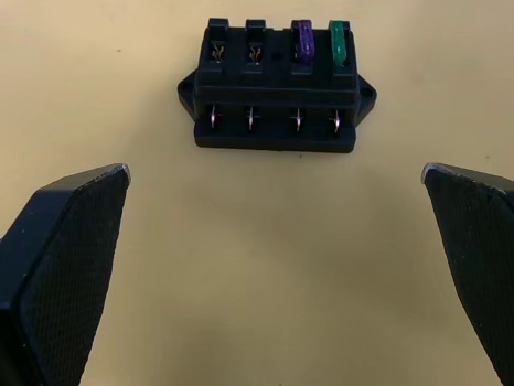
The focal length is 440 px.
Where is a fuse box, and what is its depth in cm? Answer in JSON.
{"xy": [277, 86], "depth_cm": 16.1}
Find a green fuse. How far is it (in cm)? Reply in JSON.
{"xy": [335, 43], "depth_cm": 16.2}
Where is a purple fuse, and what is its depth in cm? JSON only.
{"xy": [302, 43], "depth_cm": 16.1}
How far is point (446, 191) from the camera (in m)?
0.10
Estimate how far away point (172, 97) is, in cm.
19.5
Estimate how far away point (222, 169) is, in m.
0.17
